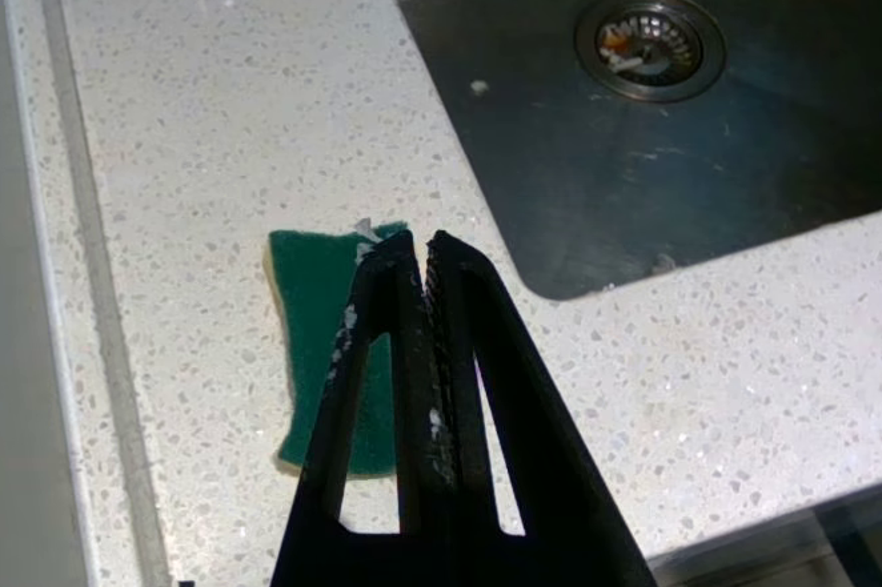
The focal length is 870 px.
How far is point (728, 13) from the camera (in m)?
0.693
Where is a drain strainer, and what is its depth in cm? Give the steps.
Location: (650, 44)
Endpoints: (576, 45), (724, 45)
Span in the image = 724 − 576 = 148 px
Actual span ≈ 11.6 cm
Depth = focal length × actual span ÷ span in the image = 870 × 11.6 ÷ 148 = 68.2 cm
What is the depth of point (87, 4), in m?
0.403
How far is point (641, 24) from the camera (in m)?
0.691
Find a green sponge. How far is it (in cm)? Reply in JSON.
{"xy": [313, 257], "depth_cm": 33.7}
